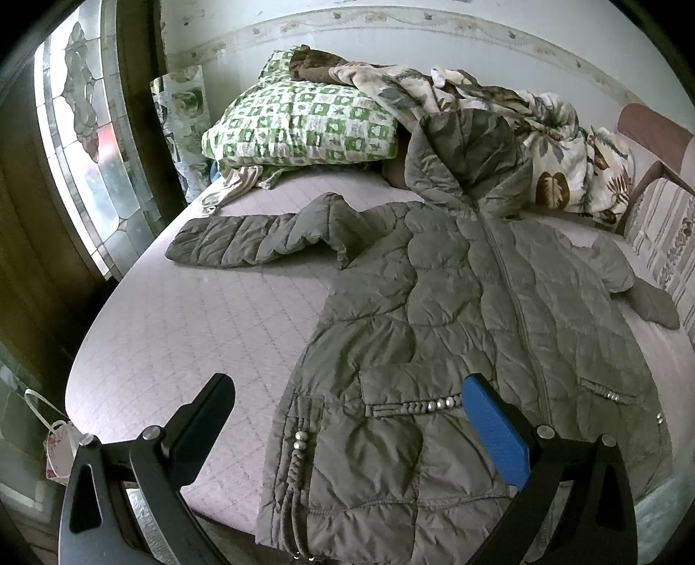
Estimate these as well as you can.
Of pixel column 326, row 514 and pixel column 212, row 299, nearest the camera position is pixel column 326, row 514.
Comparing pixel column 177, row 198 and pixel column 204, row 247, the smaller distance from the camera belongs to pixel column 204, row 247.
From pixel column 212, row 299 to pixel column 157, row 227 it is 775 mm.
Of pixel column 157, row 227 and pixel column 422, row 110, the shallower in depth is pixel column 422, row 110.
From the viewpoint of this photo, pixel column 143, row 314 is 355 mm away.
